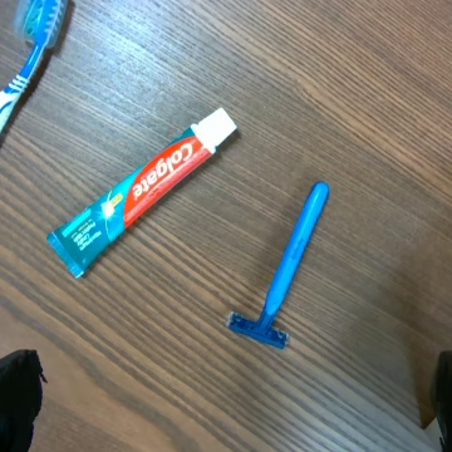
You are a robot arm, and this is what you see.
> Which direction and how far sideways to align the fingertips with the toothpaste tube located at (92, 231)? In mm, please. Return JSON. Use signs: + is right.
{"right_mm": -93}
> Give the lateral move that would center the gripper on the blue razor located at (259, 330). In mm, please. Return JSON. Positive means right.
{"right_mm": 14}
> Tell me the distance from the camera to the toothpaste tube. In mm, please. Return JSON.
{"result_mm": 261}
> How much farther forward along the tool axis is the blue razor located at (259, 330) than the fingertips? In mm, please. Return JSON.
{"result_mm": 140}
